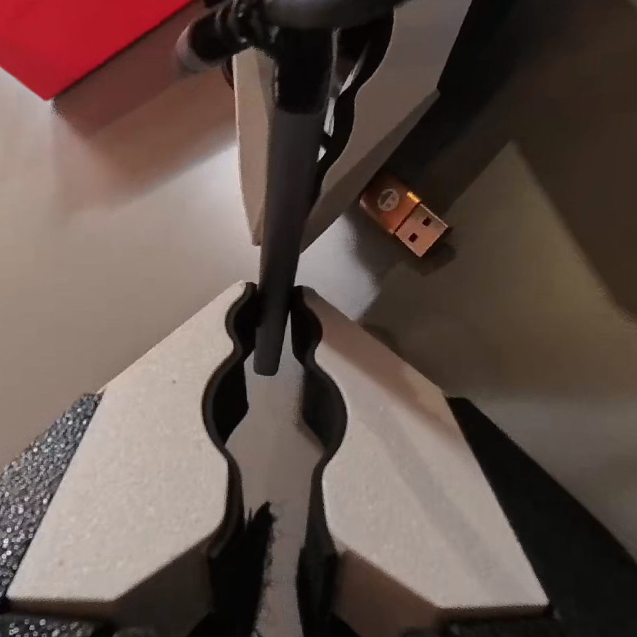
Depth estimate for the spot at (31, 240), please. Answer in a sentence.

Along the camera's viewing axis, the spot at (31, 240) is 12.0 inches out.

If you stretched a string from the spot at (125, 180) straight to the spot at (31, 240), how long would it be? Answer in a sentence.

The actual distance between the spot at (125, 180) and the spot at (31, 240) is close to 2.9 inches.

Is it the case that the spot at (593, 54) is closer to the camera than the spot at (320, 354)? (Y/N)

N

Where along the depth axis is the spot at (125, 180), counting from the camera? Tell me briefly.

The spot at (125, 180) sits 11.2 inches from the camera.

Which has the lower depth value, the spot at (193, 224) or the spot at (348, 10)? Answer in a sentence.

Of the spot at (193, 224) and the spot at (348, 10), the one in front from the camera's view is the spot at (348, 10).

